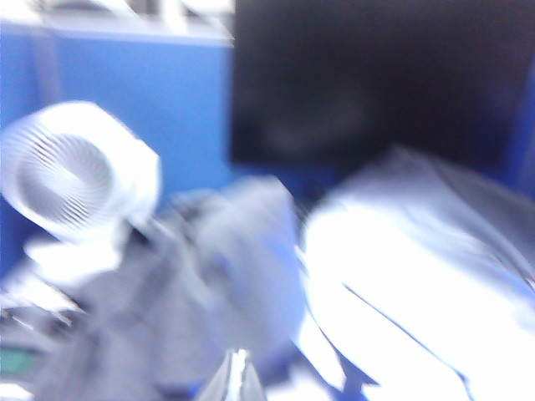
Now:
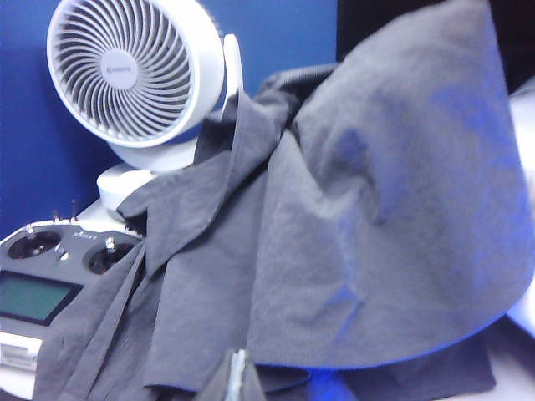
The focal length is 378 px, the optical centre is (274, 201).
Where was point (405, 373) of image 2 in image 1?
hidden
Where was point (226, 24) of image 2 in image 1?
[142, 128]
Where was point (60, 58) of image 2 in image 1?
[15, 177]
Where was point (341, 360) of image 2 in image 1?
hidden
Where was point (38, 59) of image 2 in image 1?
out of view
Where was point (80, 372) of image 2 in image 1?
out of view
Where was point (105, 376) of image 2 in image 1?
out of view
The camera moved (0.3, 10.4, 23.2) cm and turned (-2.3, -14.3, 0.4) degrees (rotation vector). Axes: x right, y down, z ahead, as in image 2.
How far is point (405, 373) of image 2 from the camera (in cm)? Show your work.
Same point in image 1: hidden, so can't triangulate
Depth ≈ 24.3 cm
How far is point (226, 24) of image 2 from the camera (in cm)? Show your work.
Same point in image 1: (142, 128)
Lens distortion: small
With the camera's turn undone = (142, 128) rotated by (2.3, 14.3, -0.4) degrees = (240, 117)
Disparity in y = 117 - 24 = 93 px
Pixels from centre = 117 - 201 = -84 px
Depth = (focal length · move down - pixels from centre · move ahead) / disparity = (378 · 10.4 - (-84) · 23.2) / 93 = (3931.2 - (-1948.8)) / 93 = 5880 / 93 = 63.2 cm
